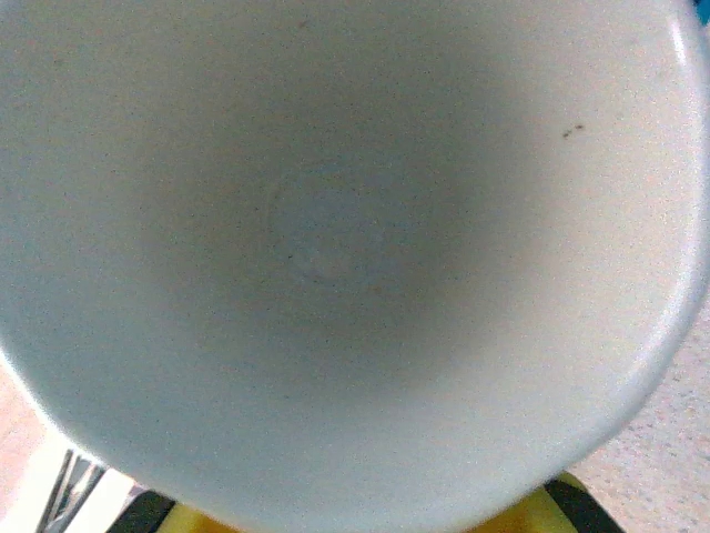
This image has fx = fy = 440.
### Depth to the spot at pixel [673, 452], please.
About 33.4 cm from the camera.

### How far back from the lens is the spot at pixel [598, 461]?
The spot at pixel [598, 461] sits about 39.0 cm away.

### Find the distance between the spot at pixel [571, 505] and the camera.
5.6 cm or so.

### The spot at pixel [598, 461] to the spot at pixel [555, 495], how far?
About 41.0 cm apart.

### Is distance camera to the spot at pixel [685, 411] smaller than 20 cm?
nope

